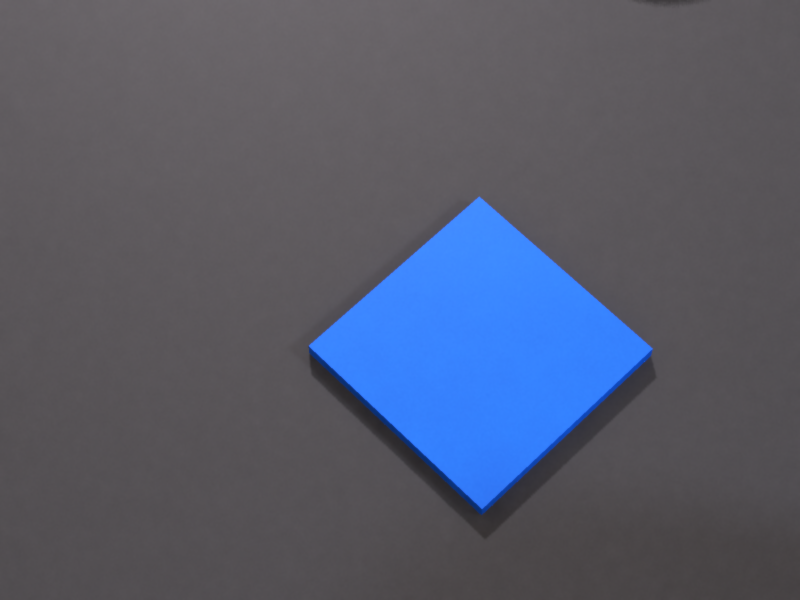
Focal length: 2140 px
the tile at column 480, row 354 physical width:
2.2 inches
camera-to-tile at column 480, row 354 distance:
18.7 inches
